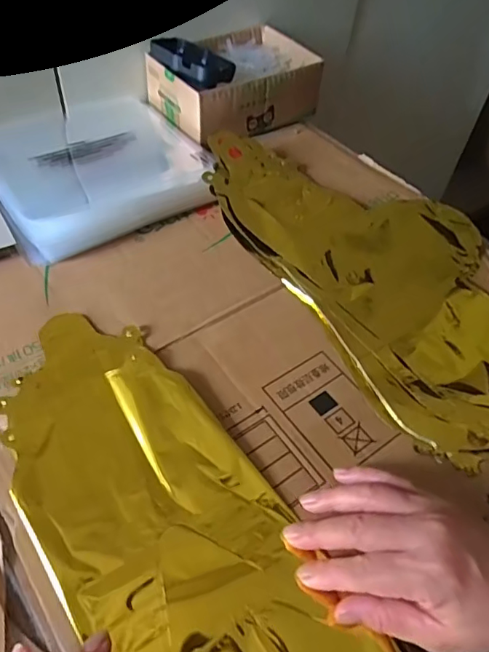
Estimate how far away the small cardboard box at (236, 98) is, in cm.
63.7
